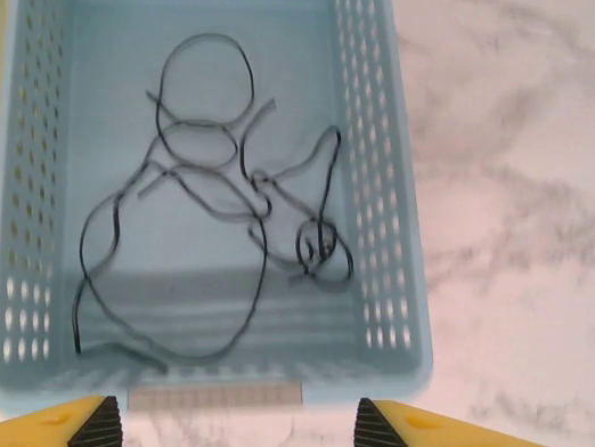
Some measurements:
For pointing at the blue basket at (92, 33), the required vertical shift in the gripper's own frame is up.
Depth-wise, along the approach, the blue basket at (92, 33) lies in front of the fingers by 28.7 centimeters.
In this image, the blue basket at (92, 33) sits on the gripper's left.
